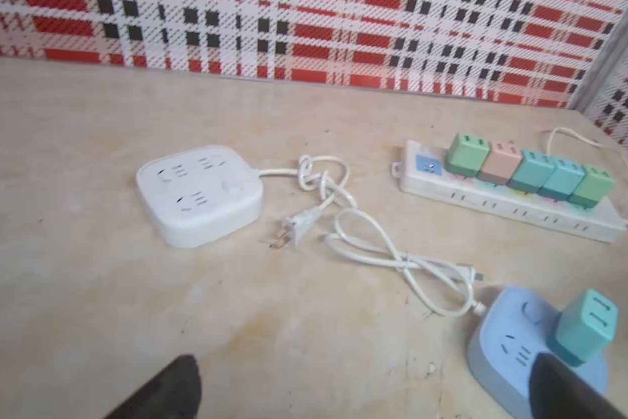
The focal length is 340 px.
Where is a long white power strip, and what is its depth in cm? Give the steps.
Position in the image: (422, 172)
Endpoints: (396, 162), (626, 227)
Span in pixels = √((626 - 396)² + (227 - 162)²) = 239 px
Physical span ≈ 30.8 cm
Distance = focal length · physical span / span in pixels = 340 · 30.8 / 239 = 43.8 cm
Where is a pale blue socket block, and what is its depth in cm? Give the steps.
Position in the image: (568, 172)
Endpoints: (556, 199), (569, 160)
Span in pixels = √((569 - 556)² + (199 - 160)²) = 41 px
Physical span ≈ 5.0 cm
Distance = focal length · physical span / span in pixels = 340 · 5.0 / 41 = 41.5 cm
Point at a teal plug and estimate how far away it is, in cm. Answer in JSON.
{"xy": [585, 327], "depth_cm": 25.2}
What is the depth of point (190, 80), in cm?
51.2
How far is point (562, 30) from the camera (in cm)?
73.5
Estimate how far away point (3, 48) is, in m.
0.479
